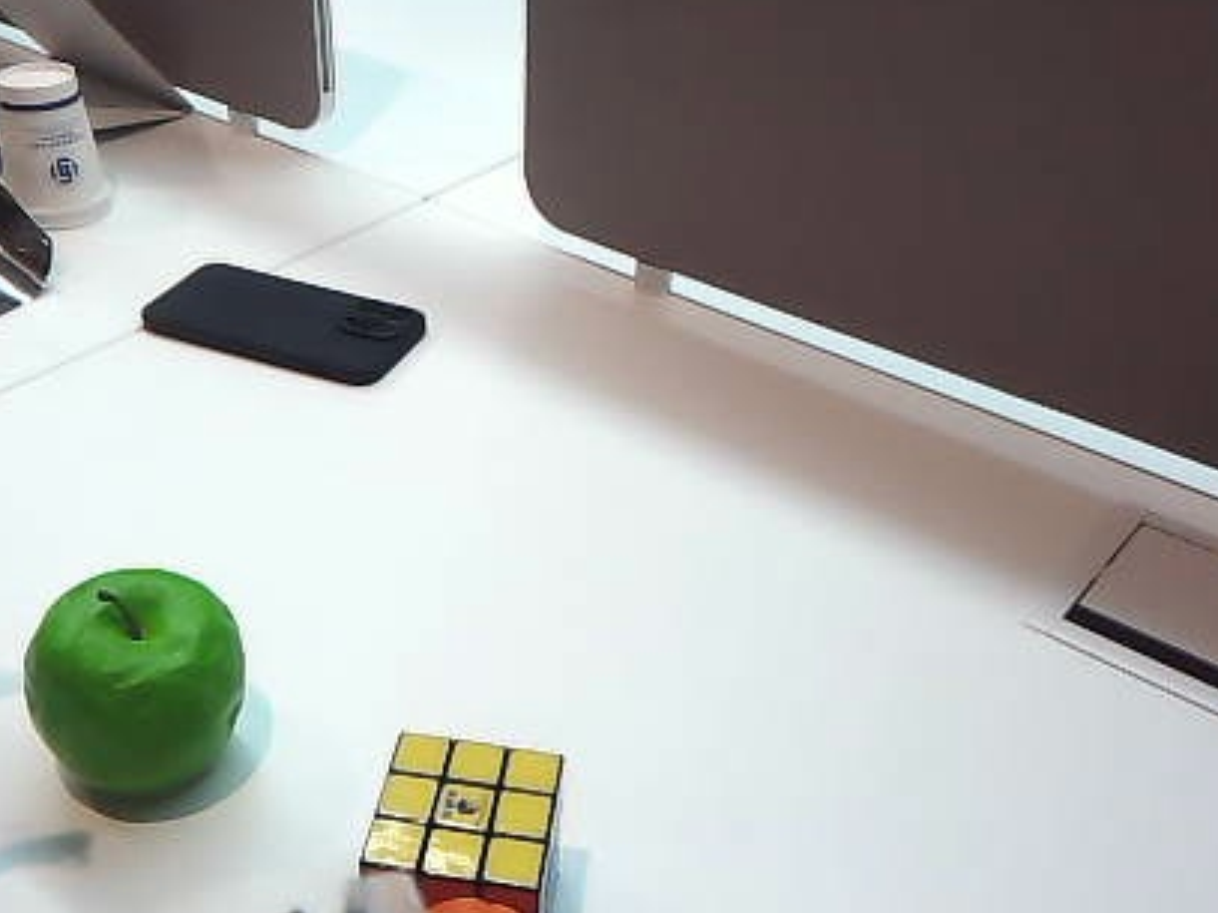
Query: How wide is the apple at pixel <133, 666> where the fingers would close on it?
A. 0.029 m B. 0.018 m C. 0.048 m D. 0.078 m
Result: D.
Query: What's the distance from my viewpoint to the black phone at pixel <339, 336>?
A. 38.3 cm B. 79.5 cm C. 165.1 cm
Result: B.
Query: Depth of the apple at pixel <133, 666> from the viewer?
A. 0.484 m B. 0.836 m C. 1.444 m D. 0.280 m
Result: A.
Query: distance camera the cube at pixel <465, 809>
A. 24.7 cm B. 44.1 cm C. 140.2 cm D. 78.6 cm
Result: B.
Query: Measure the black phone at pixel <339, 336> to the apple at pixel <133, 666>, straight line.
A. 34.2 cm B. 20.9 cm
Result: A.
